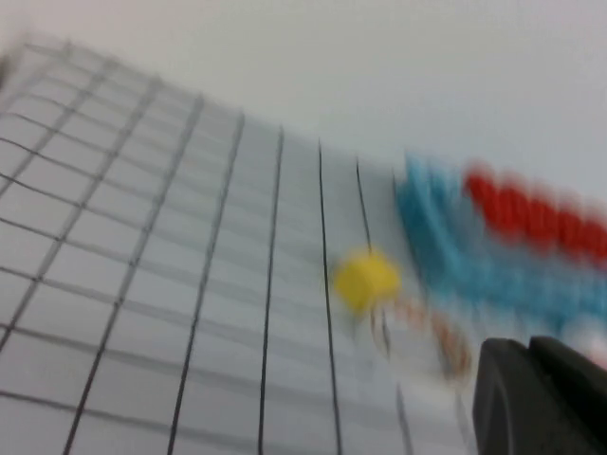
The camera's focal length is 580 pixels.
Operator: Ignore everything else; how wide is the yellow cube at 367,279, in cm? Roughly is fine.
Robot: 5 centimeters wide.
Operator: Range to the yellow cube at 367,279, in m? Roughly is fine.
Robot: About 0.42 meters.
